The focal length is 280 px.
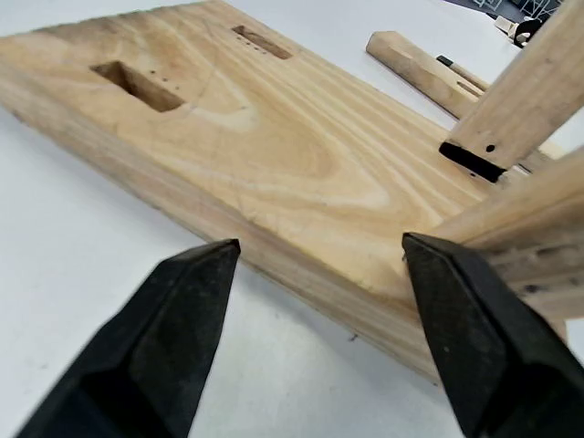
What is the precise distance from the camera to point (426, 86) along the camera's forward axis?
303 mm

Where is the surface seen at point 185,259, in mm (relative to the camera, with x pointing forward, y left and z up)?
(72, 30, -7)

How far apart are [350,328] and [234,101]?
0.409 feet

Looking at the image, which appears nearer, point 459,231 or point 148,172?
point 459,231

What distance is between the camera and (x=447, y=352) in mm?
68

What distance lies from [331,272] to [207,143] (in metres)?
0.078

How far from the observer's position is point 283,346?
11.3 centimetres

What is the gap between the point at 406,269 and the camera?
110 millimetres

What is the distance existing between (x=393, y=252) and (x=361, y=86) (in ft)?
0.526

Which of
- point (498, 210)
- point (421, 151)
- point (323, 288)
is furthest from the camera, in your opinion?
point (421, 151)

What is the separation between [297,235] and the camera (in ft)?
0.348

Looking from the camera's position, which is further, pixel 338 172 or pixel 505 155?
pixel 505 155

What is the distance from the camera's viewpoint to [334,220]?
117 mm

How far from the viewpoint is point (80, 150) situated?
12.3 centimetres

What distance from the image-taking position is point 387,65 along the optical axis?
31.9cm

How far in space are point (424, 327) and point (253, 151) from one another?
0.098 metres

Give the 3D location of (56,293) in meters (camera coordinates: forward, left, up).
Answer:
(0.101, 0.090, -0.022)

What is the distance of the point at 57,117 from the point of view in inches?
4.59

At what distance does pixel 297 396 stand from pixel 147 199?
105mm

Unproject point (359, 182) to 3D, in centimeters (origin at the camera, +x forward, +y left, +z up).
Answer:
(13.8, -2.8, 2.6)

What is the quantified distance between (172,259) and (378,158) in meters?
0.127

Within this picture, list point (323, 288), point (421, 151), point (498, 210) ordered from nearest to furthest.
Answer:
point (498, 210)
point (323, 288)
point (421, 151)
